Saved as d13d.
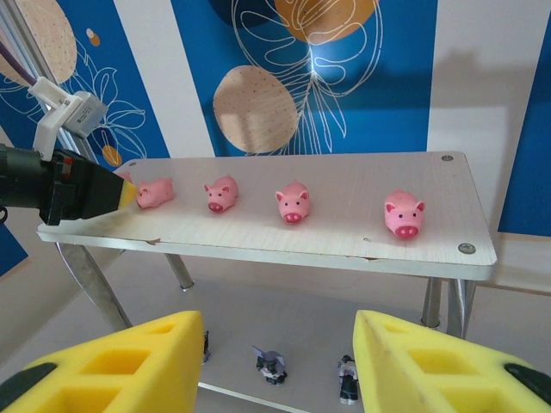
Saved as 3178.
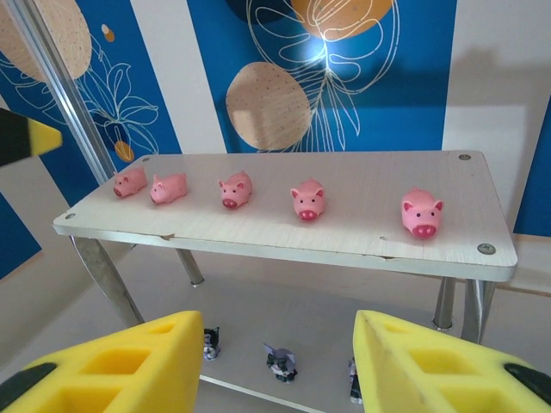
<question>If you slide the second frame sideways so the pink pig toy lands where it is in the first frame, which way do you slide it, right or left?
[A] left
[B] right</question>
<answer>A</answer>
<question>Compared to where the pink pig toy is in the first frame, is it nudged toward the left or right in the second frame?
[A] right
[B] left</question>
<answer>A</answer>
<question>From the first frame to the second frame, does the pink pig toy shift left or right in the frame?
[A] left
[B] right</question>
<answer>B</answer>
